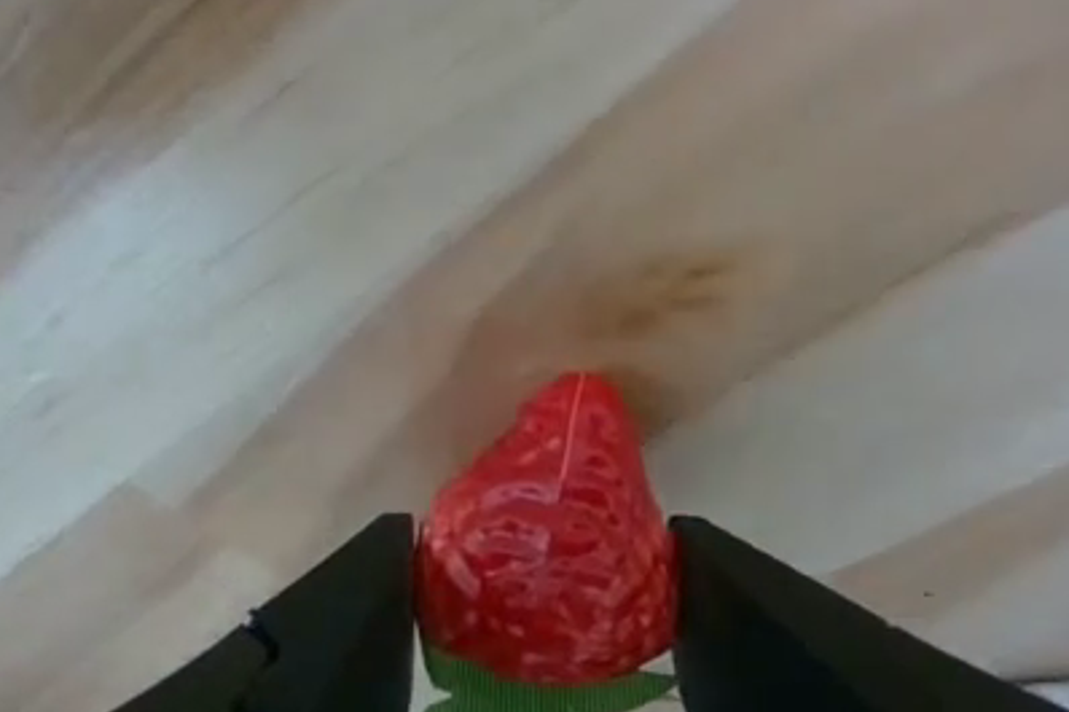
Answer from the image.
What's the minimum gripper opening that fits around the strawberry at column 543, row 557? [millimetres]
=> It measures about 25 millimetres.
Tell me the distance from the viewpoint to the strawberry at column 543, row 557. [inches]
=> Depth: 3.3 inches.
